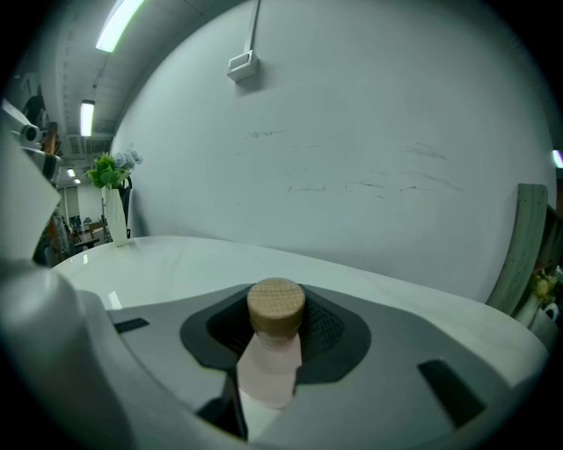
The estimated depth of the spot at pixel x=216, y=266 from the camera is 29.3 centimeters.
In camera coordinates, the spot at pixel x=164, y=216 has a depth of 56.7 centimeters.
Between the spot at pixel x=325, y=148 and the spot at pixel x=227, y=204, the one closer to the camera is the spot at pixel x=325, y=148.
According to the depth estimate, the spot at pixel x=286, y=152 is 30.9 centimeters from the camera.
